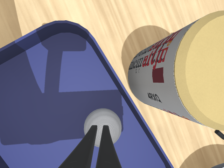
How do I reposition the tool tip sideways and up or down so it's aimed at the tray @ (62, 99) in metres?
left by 0.047 meters, then up by 0.010 meters
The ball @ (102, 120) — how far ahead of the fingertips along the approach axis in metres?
0.010 meters
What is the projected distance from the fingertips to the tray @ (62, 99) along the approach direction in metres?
0.041 meters
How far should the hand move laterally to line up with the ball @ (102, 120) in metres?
right by 0.001 meters
